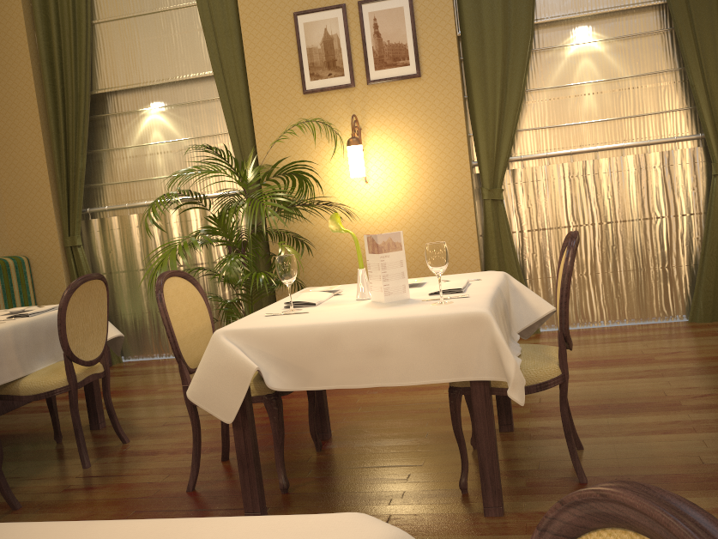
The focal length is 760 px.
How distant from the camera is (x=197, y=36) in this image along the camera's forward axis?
20.2 ft

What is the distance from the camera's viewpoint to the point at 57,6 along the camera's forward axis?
20.7 ft

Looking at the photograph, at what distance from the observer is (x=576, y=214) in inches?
223

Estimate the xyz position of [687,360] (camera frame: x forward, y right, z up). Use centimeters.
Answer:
(446, 195, -54)

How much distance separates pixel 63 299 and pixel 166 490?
1.08 m

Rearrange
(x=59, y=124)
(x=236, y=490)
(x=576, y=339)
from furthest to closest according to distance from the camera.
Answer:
1. (x=59, y=124)
2. (x=576, y=339)
3. (x=236, y=490)

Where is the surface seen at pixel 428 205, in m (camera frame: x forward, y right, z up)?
(5.74, 0.53, 0.48)

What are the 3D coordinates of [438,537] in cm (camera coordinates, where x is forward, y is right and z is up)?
(260, 27, -92)

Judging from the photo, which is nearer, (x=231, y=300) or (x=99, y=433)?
(x=99, y=433)

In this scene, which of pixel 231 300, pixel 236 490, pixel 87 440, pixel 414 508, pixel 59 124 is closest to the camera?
pixel 414 508

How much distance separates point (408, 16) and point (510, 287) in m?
2.86

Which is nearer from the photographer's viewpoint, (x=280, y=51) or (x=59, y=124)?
(x=280, y=51)

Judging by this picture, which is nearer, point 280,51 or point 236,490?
point 236,490

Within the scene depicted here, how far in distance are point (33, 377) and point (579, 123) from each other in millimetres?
4024

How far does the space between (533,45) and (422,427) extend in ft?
10.6

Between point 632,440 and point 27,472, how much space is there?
2.94 metres

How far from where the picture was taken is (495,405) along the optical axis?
404cm

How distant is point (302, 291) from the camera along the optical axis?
355cm

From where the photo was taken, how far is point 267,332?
2.78m

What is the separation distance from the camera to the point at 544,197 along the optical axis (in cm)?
571

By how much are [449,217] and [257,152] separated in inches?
62.9

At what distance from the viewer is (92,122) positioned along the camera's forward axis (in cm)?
658

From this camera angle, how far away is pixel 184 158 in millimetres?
6419
